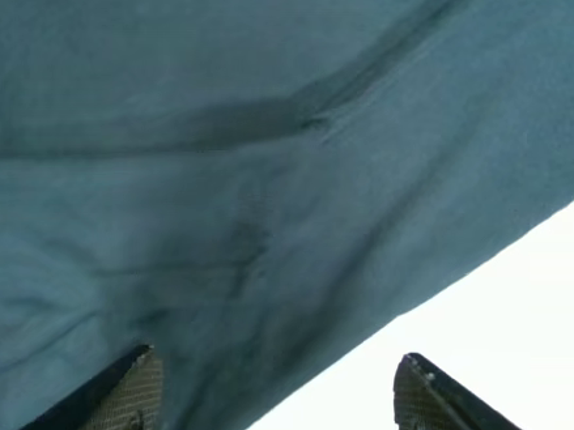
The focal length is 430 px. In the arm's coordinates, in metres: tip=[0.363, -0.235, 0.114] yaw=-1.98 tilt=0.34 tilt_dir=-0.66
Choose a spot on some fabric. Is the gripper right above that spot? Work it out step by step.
Fabric: pixel (196, 169)
Going straight down, the gripper lands at: (259, 255)
Offset right in the picture ≈ -0.030 m
Offset up in the picture ≈ 0.042 m
Picture right, in the arm's axes = (cos(yaw), sin(yaw)) = (cos(-1.98), sin(-1.98)) = (-0.398, -0.917)
Picture up, in the arm's axes = (-sin(yaw), cos(yaw)) = (0.917, -0.398)
Move = offset right × picture right + offset up × picture up = -0.030 × (-0.398, -0.917) + 0.042 × (0.917, -0.398) = (0.050, 0.011) m
Target = tip + move = (0.363, -0.235) + (0.050, 0.011) = (0.413, -0.224) m
Length of the move = √(0.050² + 0.011²) = 0.051 m
Lined up (within 0.02 m)? 0.051 ≥ 0.02, so no
